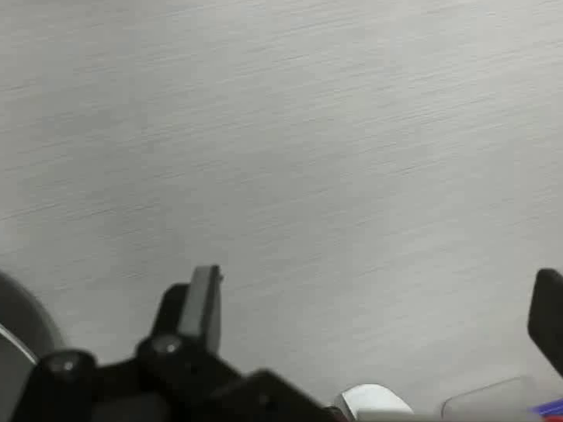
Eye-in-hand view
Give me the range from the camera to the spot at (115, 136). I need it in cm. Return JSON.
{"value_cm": 48.9}
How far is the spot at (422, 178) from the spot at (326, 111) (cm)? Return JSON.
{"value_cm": 12.5}
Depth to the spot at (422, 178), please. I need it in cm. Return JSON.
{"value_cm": 57.8}
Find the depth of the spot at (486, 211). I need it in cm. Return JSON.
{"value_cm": 60.9}
